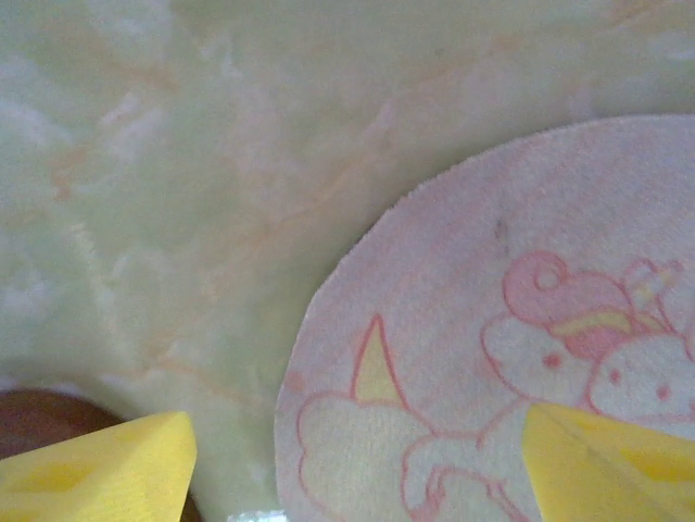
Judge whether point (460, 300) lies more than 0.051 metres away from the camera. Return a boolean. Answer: True
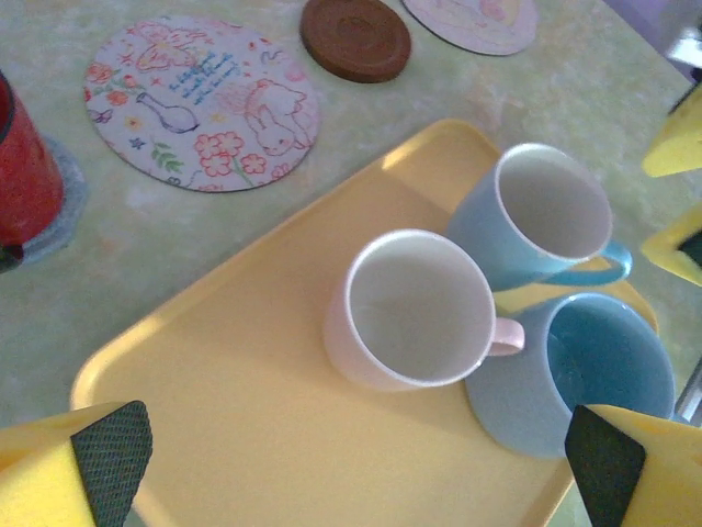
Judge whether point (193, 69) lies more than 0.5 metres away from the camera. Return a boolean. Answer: False
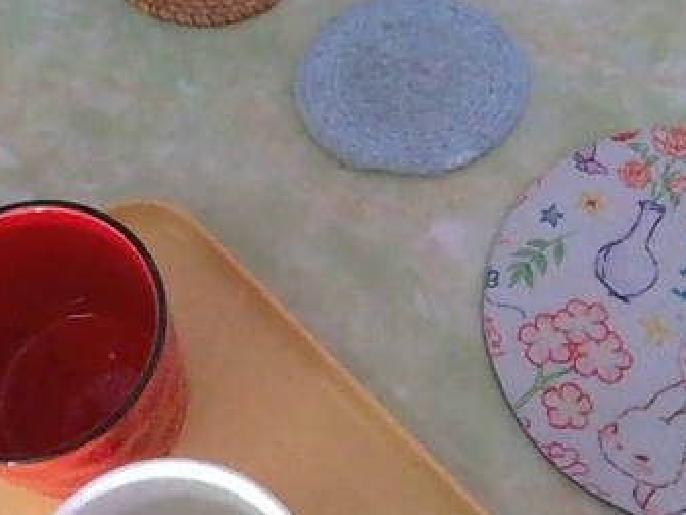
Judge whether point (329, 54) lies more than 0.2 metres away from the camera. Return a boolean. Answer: True
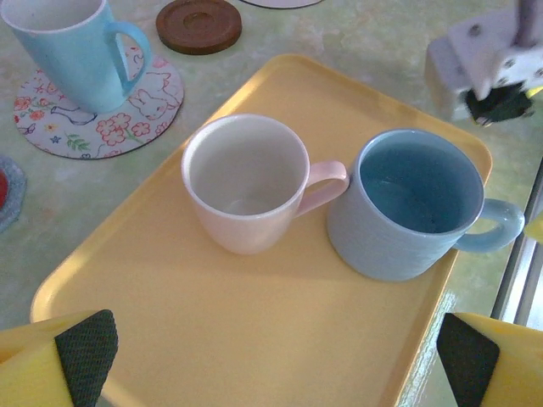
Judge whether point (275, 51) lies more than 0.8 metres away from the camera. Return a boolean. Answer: False
